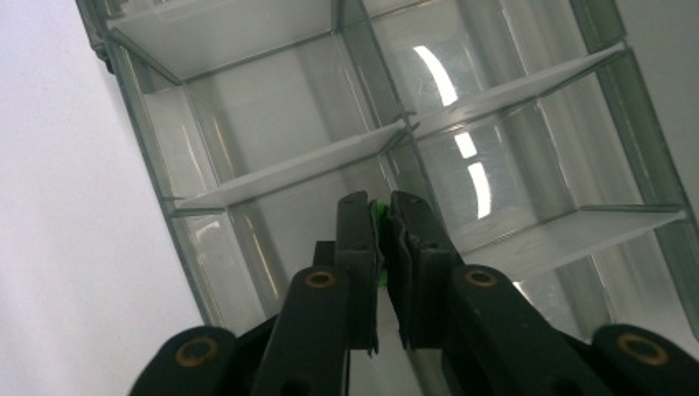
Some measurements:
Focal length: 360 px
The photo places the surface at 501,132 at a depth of 13.6 centimeters.
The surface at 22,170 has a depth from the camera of 12.8 centimeters.
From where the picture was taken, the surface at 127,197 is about 13.0 centimeters away.
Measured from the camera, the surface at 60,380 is 12.7 centimeters away.
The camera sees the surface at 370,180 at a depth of 13.3 centimeters.
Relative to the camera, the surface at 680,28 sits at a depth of 12.9 centimeters.
